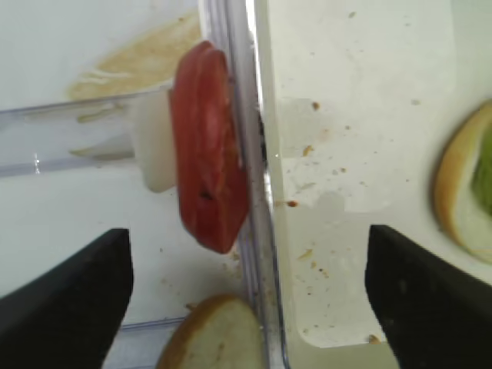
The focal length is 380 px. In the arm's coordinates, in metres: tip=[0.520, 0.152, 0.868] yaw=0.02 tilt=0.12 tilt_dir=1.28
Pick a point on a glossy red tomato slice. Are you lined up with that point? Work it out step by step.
Glossy red tomato slice: at (207, 181)
Where the gripper would land: (243, 198)
Offset right in the image ≈ -0.015 m
Offset up in the image ≈ 0.015 m
Image right, in the arm's axes = (cos(yaw), sin(yaw)) = (cos(0.02), sin(0.02)) = (1.000, 0.020)
Image up, in the arm's axes = (-sin(yaw), cos(yaw)) = (-0.020, 1.000)
Move = offset right * image right + offset up * image up = -0.015 * (1.000, 0.020) + 0.015 * (-0.020, 1.000) = (-0.015, 0.015) m
Target = tip + move = (0.520, 0.152) + (-0.015, 0.015) = (0.505, 0.167) m
Length of the move = sqrt((-0.015)^2 + 0.015^2) = 0.021 m
Lined up (within 0.02 m)? 0.021 >= 0.02, so no
